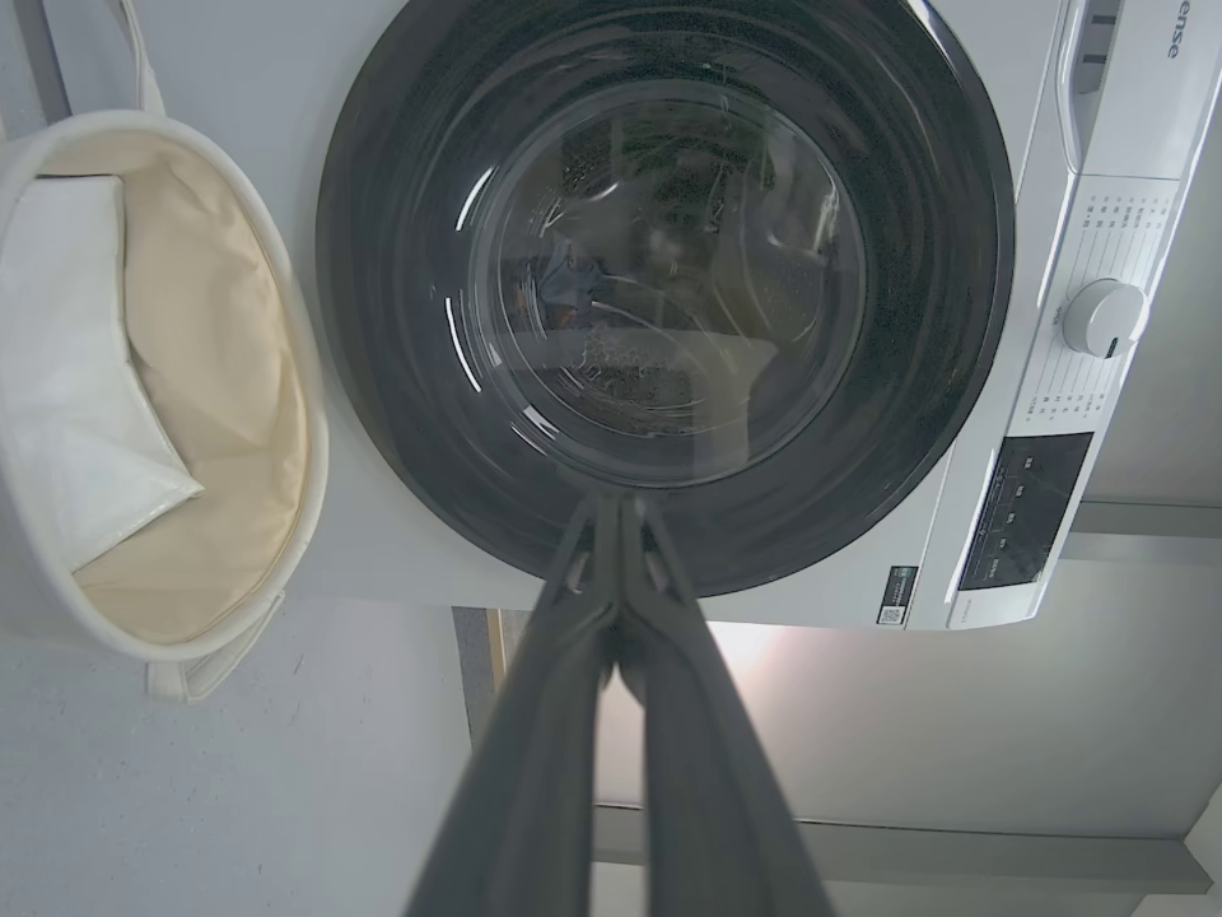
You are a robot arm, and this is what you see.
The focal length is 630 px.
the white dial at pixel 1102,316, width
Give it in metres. Roughly 0.045 metres.
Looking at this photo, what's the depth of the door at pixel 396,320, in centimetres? 46.4 centimetres, roughly.
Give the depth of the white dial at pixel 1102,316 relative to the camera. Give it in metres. 0.418 metres, roughly.
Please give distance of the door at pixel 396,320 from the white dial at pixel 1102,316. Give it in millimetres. That's roughly 497 millimetres.
